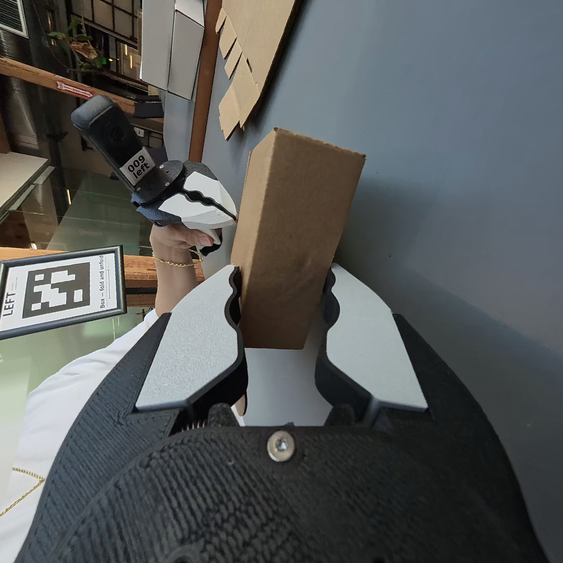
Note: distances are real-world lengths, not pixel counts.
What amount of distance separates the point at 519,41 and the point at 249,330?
0.165 m

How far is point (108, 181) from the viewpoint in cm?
455.5

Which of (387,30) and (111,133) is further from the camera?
(111,133)

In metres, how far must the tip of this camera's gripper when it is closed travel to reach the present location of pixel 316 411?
0.126

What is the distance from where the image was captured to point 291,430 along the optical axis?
0.052 m

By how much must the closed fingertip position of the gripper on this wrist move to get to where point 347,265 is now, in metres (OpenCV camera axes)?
(0.046, -0.003, 0.021)

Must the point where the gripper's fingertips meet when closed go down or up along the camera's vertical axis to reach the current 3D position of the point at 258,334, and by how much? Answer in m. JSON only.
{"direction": "down", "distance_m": 0.035}

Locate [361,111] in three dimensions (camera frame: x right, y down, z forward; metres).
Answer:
(0.054, -0.115, 0.160)

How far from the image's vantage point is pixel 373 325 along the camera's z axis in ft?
0.281

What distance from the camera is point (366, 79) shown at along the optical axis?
15.6cm

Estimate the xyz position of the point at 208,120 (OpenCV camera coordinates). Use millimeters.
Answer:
(-168, -370, 542)

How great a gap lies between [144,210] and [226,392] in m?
0.266

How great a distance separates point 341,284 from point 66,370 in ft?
1.894

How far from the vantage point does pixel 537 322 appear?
86 mm

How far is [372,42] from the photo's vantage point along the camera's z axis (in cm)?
15.3

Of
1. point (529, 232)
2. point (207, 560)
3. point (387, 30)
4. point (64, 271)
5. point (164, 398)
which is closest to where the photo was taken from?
point (207, 560)

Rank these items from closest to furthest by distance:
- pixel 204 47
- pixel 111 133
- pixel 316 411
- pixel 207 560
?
1. pixel 207 560
2. pixel 316 411
3. pixel 111 133
4. pixel 204 47

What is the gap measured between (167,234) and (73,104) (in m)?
7.168

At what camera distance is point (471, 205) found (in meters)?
0.105

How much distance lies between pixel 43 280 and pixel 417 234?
0.931 meters

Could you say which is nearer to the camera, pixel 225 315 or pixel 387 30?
pixel 225 315

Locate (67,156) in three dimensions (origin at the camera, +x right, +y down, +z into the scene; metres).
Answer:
(-4.464, -2.606, 4.922)

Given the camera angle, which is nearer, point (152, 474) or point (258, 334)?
point (152, 474)

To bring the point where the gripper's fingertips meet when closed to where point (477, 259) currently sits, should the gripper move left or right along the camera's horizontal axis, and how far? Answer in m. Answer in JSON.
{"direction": "right", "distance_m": 0.085}

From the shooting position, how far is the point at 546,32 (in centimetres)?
8.6

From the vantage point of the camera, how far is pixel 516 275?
0.092 meters

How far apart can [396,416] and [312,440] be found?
2.4 centimetres
